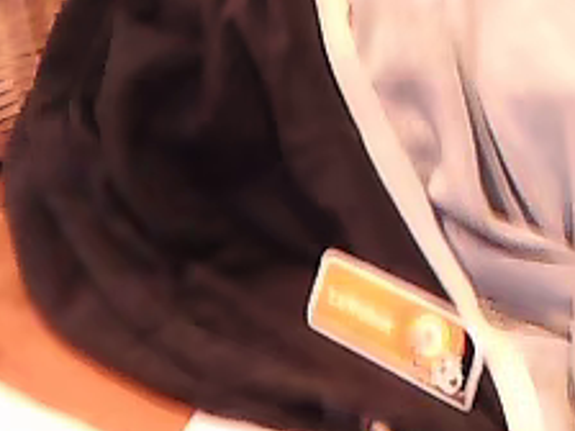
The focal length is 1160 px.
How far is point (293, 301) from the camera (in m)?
0.558
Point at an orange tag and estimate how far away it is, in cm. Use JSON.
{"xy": [378, 316], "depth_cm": 52.3}
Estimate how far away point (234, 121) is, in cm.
56.2
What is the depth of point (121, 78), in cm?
55.9
